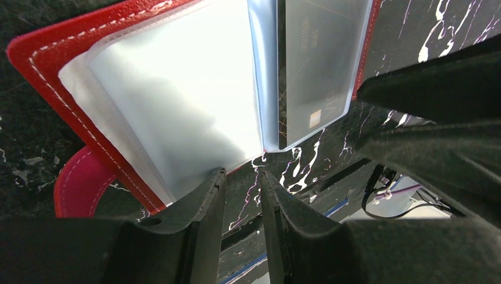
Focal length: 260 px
The horizontal offset in the image from the tool tip to the red card holder @ (41, 51) is 0.054 m to the left.
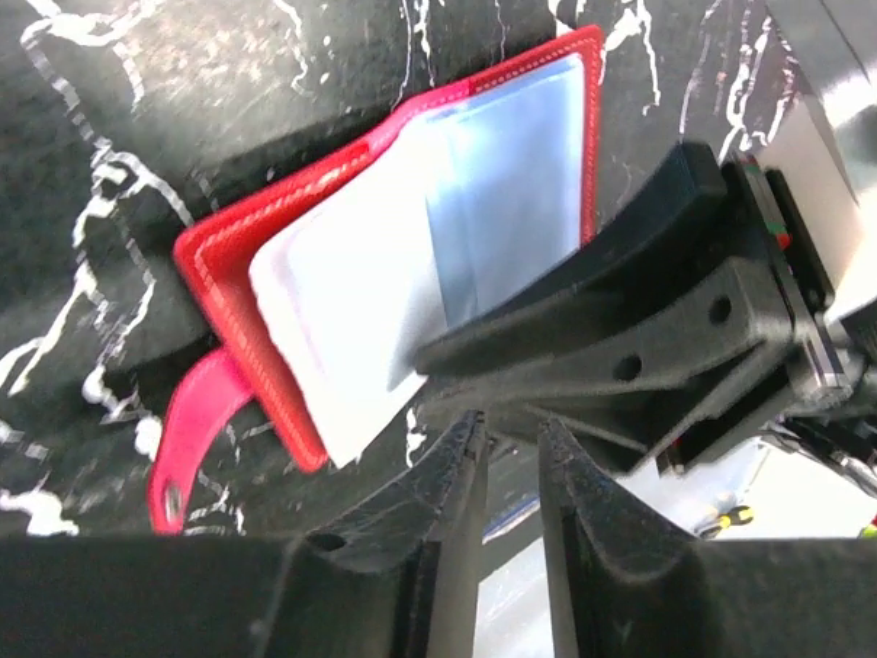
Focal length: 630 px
The horizontal offset in the image from the tool tip to the wallet is 0.037 m to the left.
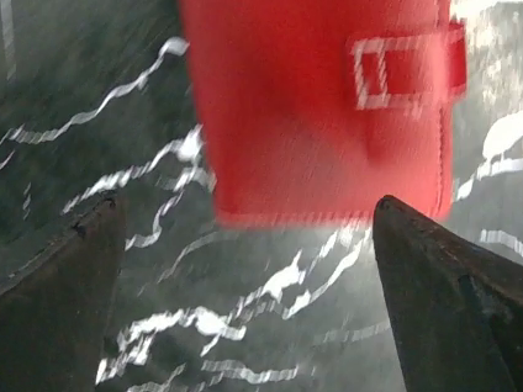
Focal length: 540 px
The horizontal offset in the image from the tool tip to the wallet is 0.021 m to the right.
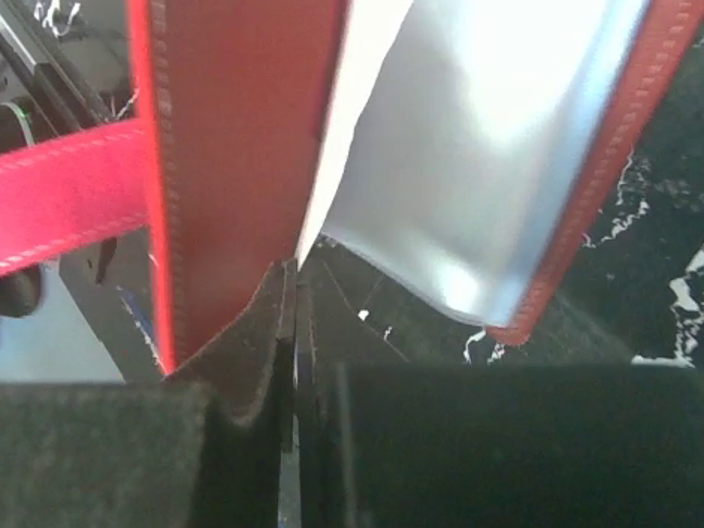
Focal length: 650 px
The horizontal offset in the image from the tool tip to the wallet @ (290, 3) is 0.001 m to the left.
